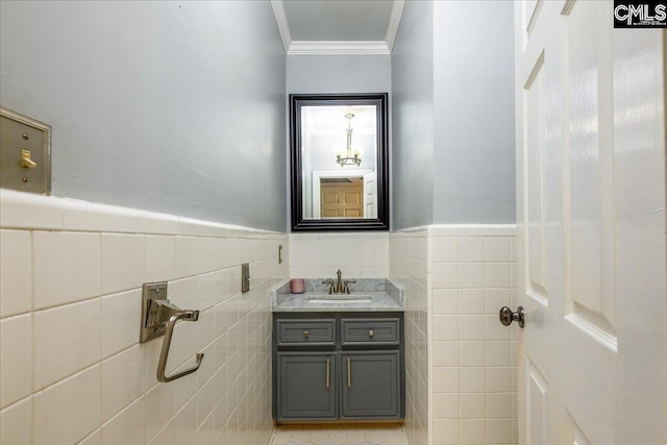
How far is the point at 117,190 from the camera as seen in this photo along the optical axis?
0.65 metres

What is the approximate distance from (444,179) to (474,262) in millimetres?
370

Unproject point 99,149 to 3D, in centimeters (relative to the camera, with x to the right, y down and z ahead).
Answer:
(-41, -13, 60)

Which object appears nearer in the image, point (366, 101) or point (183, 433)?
point (183, 433)

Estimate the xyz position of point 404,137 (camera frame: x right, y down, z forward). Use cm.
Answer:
(45, -53, 217)

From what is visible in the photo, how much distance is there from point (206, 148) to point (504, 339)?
4.51 feet

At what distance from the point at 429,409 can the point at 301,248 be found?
5.03ft

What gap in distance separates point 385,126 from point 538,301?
2.06 m

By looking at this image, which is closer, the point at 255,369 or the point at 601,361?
the point at 601,361

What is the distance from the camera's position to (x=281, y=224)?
2.47 meters

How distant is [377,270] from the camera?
8.89 ft

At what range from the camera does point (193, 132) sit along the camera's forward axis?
0.99 metres

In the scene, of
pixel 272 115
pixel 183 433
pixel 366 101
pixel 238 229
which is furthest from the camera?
pixel 366 101

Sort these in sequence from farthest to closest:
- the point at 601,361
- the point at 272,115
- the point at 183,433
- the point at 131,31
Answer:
the point at 272,115
the point at 183,433
the point at 131,31
the point at 601,361

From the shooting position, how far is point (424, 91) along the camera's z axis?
1637 millimetres

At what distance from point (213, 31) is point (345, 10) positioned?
58.6 inches

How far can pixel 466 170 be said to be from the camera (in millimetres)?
1485

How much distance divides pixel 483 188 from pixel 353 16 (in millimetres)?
1615

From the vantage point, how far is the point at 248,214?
156cm

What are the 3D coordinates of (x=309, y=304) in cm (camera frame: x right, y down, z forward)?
(-16, 54, 227)

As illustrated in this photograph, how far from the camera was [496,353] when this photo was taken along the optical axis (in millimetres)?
1451

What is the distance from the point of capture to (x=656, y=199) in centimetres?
43

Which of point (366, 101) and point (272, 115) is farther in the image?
point (366, 101)
